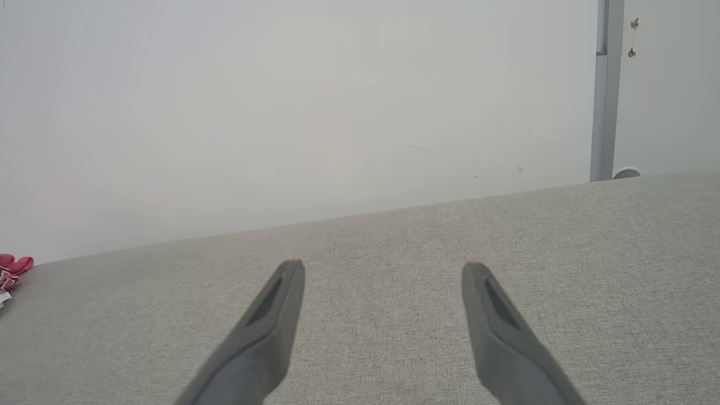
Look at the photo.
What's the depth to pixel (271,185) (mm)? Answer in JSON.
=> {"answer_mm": 642}
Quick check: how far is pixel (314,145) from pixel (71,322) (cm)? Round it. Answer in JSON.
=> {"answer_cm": 36}
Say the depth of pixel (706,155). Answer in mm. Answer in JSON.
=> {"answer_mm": 611}
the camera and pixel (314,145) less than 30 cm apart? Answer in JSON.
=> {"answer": false}
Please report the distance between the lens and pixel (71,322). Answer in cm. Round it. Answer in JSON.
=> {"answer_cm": 40}
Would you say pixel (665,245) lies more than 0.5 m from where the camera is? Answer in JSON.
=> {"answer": false}
